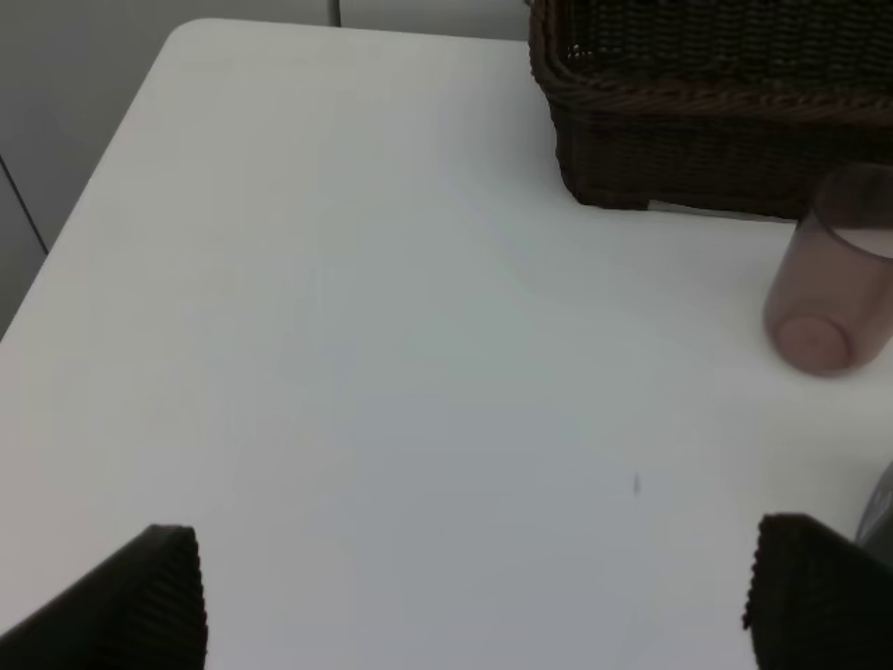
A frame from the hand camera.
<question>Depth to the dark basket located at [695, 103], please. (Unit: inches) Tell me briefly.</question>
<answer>It's about 17.6 inches away.</answer>
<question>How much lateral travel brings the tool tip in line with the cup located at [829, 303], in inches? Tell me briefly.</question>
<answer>For the cup located at [829, 303]: 7.2 inches to the right.</answer>
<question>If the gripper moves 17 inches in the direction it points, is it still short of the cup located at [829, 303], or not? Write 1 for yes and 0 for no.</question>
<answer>0</answer>
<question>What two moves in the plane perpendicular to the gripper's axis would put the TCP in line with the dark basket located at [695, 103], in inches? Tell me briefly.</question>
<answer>Correction is 5.0 inches to the right and 0.6 inches up.</answer>
